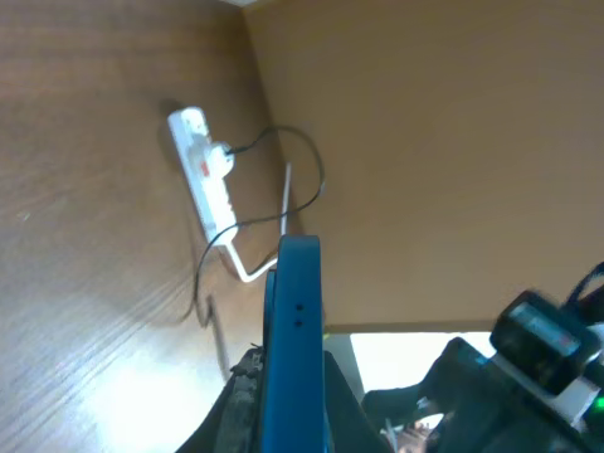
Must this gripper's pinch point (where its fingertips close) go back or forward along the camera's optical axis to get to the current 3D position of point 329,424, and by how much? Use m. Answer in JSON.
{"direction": "back", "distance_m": 0.027}

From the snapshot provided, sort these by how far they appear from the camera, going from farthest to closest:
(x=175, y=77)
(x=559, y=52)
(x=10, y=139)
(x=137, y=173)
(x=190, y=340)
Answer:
1. (x=559, y=52)
2. (x=175, y=77)
3. (x=190, y=340)
4. (x=137, y=173)
5. (x=10, y=139)

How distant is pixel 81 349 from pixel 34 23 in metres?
0.327

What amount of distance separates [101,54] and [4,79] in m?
0.140

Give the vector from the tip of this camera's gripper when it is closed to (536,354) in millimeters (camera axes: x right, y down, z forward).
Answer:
(120, 30, 109)

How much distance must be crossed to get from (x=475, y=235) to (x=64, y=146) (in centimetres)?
79.6

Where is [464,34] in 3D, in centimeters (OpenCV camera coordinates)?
(31.0, -36.5, 77.5)

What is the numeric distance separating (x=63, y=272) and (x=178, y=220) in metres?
0.194

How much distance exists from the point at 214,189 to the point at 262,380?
565mm

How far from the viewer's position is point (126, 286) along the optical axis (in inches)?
18.22

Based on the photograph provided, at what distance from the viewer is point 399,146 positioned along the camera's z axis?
2.904 feet

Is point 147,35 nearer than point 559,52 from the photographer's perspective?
Yes

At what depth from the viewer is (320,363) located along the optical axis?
81 millimetres

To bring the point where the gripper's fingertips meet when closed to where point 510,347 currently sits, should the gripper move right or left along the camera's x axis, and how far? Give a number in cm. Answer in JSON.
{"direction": "right", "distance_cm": 11.3}

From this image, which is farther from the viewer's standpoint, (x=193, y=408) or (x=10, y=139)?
(x=193, y=408)

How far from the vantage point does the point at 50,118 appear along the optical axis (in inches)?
15.86

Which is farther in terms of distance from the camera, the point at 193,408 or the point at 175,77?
the point at 175,77

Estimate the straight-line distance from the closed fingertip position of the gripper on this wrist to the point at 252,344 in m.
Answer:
0.643

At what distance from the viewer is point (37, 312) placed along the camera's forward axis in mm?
359

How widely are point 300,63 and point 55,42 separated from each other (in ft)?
1.849

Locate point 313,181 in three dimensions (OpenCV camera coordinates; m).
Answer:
(0.028, -0.107, 0.981)

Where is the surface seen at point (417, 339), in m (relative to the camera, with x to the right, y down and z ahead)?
(0.309, 0.302, 1.097)

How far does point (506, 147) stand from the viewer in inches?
32.22

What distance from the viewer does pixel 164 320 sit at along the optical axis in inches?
20.18

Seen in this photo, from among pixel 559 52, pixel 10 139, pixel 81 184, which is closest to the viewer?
pixel 10 139

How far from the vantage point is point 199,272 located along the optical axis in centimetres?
59.7

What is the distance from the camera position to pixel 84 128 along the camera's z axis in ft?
1.448
